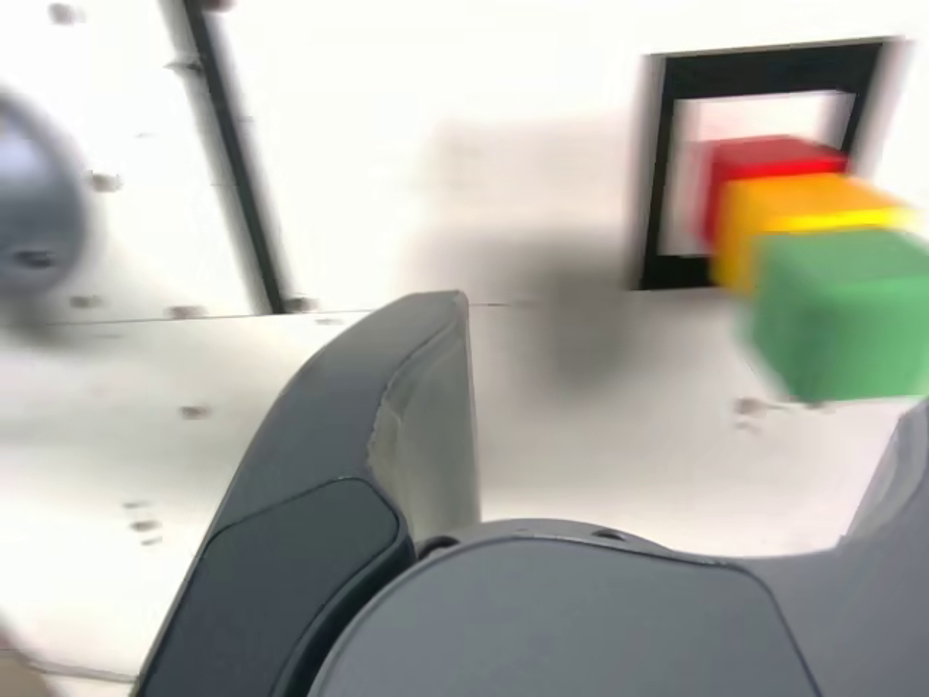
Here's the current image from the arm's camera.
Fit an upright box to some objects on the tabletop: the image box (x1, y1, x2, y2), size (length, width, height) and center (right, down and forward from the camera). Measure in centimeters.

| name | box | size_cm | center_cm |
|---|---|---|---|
| red cube | [701, 135, 848, 250] | [5.4, 2.6, 4.3] | [11.4, -7.4, 23.1] |

